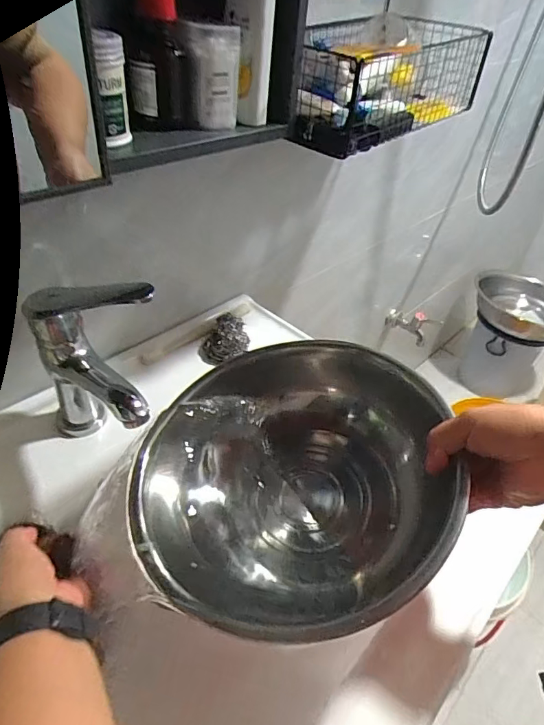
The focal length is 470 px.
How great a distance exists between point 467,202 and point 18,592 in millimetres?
1428

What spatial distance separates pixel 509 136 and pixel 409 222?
30.3 centimetres

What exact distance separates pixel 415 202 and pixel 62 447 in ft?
3.467

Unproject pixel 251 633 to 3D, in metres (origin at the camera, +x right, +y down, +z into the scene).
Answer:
(-0.013, 0.173, 0.298)

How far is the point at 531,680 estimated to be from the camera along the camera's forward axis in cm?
109.6

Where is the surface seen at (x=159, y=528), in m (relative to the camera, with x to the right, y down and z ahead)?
(-0.088, 0.130, 0.364)

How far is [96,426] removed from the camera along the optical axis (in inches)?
19.71

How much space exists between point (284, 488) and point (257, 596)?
11.5 centimetres

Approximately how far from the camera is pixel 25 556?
0.347 m

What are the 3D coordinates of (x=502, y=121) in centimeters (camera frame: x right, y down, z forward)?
(54.2, -56.7, 109.6)

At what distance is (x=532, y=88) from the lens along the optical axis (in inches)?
42.72

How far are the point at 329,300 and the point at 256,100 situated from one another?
554 mm

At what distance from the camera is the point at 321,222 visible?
78.3cm

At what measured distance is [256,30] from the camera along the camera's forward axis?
0.409 m

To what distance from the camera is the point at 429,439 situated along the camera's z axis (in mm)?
367

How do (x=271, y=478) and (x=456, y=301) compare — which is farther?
(x=456, y=301)

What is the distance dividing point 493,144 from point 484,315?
49.5 centimetres

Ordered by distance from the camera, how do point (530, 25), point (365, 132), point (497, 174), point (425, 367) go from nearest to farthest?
point (365, 132), point (530, 25), point (497, 174), point (425, 367)

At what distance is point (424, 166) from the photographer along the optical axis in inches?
42.97

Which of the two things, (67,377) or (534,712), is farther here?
(534,712)

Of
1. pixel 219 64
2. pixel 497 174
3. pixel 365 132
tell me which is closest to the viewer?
pixel 219 64

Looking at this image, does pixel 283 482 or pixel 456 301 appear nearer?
pixel 283 482

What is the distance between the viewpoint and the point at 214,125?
0.428 meters
